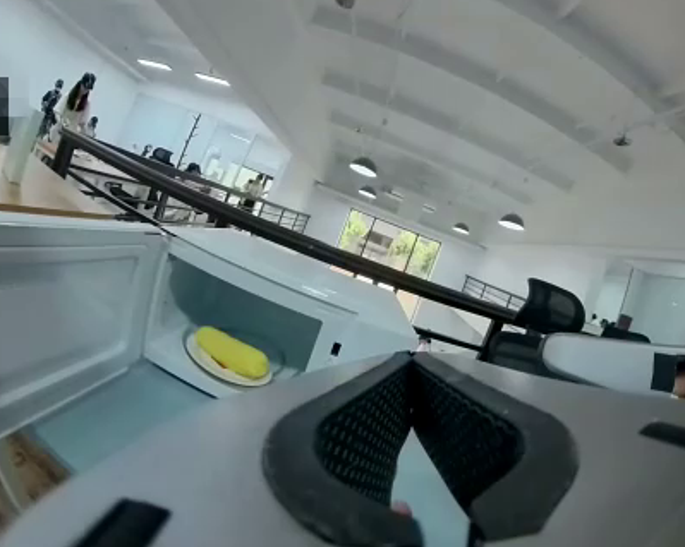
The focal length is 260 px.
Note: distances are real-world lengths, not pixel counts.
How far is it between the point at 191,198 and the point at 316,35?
381.9 centimetres

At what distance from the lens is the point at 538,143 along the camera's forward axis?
124.36 inches

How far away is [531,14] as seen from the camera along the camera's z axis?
3.904 ft

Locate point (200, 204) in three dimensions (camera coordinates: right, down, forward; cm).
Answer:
(-64.7, -28.3, 112.4)

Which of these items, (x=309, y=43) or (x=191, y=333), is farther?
(x=309, y=43)

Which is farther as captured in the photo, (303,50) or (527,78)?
(303,50)

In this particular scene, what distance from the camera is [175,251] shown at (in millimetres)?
410

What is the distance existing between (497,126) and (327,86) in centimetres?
332.1

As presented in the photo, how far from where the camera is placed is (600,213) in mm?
3436

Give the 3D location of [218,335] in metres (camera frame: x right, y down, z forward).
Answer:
(-0.231, 0.117, 0.490)

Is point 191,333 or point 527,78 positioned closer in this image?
point 191,333

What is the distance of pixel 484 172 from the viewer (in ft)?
15.67

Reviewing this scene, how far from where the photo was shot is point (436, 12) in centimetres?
191.7

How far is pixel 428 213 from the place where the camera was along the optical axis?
5998 millimetres

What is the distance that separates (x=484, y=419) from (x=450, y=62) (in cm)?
409.4

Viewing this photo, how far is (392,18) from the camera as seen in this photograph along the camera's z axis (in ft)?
7.60

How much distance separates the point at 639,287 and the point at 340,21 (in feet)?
25.04

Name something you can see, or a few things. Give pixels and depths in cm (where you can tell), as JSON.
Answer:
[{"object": "open door", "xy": [19, 311]}, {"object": "corn", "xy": [230, 350], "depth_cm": 46.8}]
